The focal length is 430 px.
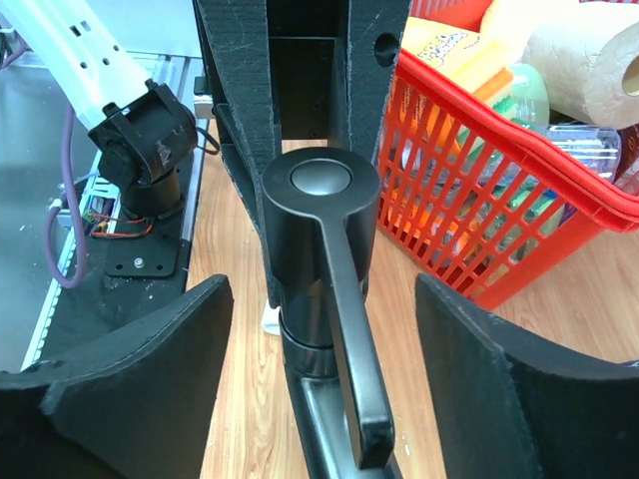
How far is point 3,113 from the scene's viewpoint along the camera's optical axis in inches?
22.01

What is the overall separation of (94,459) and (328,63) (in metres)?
0.138

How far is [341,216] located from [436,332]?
51mm

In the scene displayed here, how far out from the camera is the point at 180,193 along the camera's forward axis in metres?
0.499

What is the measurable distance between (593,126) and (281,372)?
35.8 cm

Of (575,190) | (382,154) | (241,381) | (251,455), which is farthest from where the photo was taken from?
(382,154)

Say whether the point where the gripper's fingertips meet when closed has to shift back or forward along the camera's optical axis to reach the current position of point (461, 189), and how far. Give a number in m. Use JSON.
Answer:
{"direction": "forward", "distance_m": 0.217}

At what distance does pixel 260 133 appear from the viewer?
0.129 m

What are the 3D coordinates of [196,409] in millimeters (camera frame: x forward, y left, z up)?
(110, 31, -44)

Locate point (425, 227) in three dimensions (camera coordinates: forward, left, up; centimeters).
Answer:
(44.1, -11.0, 1.3)

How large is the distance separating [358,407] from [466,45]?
0.353 metres

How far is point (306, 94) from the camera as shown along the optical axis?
16.7cm

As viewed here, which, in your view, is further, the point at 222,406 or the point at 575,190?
the point at 222,406

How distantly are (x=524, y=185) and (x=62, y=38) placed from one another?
39.4 cm

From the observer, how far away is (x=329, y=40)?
14.8cm

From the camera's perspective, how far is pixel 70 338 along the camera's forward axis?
40.0 centimetres

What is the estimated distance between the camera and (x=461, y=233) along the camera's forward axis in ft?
1.317

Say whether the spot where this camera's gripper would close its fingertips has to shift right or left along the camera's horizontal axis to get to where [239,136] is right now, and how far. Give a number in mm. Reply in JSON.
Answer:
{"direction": "left", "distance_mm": 22}

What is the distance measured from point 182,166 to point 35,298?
22.0cm

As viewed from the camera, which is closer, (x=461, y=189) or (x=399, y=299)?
(x=461, y=189)

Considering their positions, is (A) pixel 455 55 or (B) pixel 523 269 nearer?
(A) pixel 455 55

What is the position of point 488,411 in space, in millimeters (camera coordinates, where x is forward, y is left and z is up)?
(83, -33, -34)

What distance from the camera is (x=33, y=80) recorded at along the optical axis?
602 millimetres

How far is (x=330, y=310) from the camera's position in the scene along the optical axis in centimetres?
8.6

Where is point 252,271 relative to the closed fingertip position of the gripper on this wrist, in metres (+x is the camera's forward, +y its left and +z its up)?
(0.322, 0.070, -0.018)

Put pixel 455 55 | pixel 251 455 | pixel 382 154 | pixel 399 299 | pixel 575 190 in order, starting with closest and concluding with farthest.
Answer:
pixel 575 190
pixel 455 55
pixel 251 455
pixel 382 154
pixel 399 299

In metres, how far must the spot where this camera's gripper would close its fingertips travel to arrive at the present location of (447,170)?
0.259
